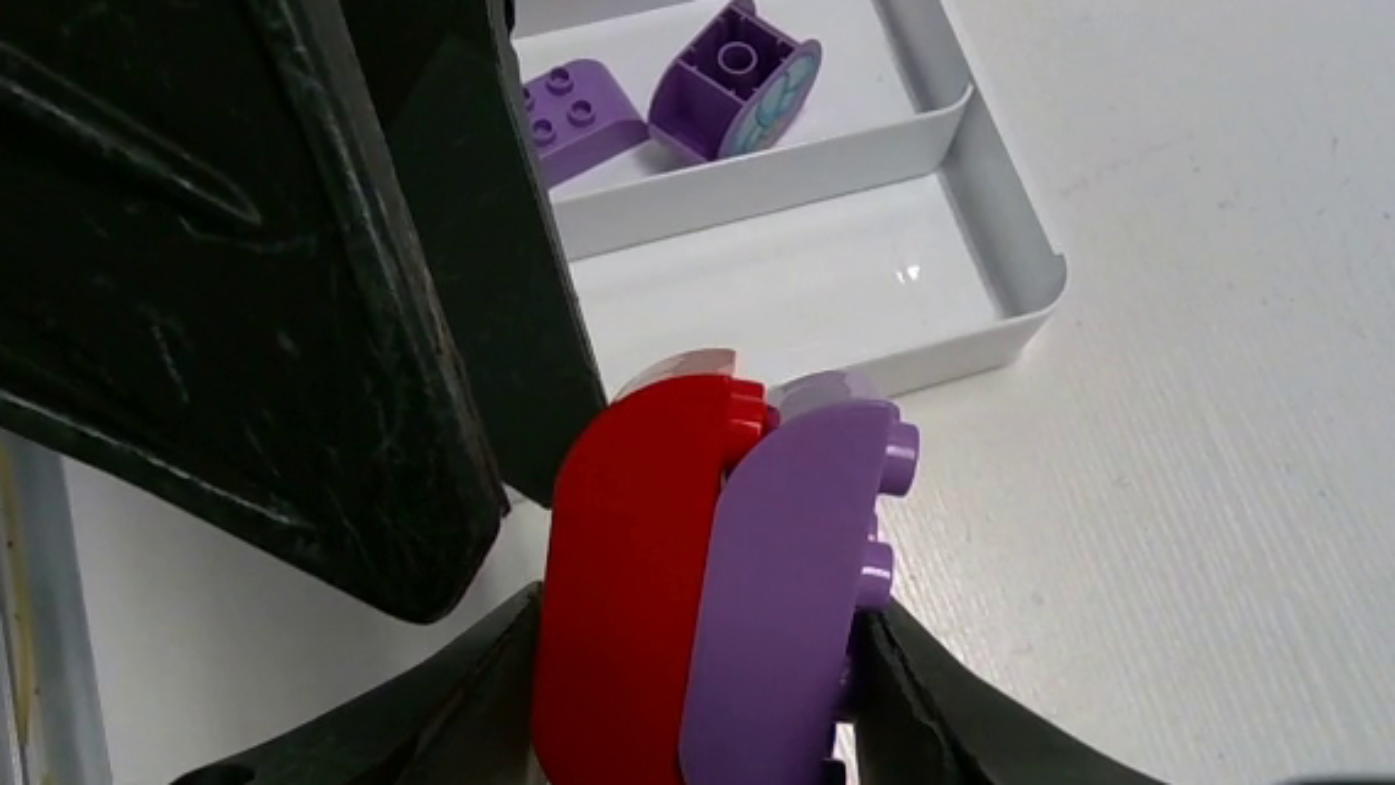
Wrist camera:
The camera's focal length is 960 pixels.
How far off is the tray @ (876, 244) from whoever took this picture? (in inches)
Approximately 14.3 in
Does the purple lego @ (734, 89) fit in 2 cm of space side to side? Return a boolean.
False
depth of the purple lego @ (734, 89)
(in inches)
Approximately 13.1 in
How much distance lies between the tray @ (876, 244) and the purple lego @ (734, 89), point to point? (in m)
Approximately 0.077 m
